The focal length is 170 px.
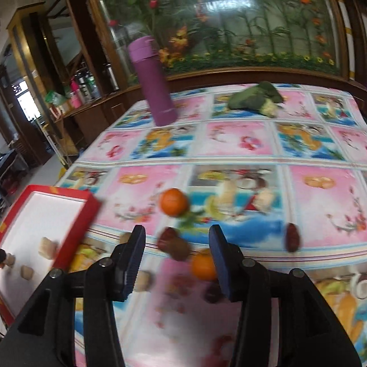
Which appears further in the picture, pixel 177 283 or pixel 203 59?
pixel 203 59

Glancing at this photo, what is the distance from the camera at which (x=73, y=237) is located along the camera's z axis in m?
0.20

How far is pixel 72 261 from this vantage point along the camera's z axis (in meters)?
0.19

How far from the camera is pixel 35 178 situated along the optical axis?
2.40 m

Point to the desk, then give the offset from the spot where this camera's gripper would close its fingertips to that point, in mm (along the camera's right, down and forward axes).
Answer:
(319, 198), offset (179, -21, 43)

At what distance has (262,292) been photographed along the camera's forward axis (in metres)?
0.06

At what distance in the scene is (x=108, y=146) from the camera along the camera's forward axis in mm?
404

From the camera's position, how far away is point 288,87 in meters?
0.38

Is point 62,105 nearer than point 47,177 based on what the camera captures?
Yes

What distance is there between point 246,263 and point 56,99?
2113 mm

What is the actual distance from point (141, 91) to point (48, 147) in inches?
125.11

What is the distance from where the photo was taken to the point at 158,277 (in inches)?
6.21

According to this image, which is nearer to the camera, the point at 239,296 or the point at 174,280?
the point at 239,296

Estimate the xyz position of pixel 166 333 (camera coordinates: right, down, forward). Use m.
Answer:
(-0.013, 0.135, 0.112)

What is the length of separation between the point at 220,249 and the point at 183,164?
0.20 m

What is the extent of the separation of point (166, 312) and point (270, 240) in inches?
4.93

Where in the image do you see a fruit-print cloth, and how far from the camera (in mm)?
(234, 146), 284 mm

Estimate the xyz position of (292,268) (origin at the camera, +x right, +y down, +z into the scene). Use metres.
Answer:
(0.106, 0.081, 0.129)

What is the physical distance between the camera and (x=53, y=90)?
139.3 centimetres
